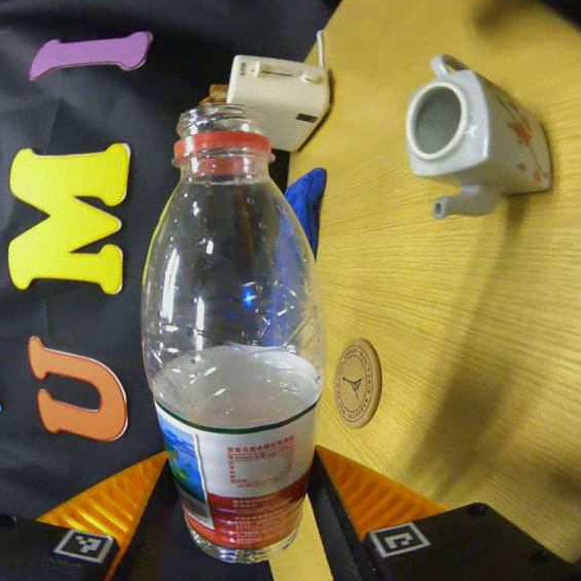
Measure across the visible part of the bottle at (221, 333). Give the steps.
Actual size ≈ 5.4 cm
Edge pixels: (144, 340), (320, 325)
Apparent size = √((320 - 144)² + (340 - 325)²) = 177 px
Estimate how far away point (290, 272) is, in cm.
9.2
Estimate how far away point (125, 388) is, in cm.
70.5
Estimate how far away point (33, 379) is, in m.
0.71
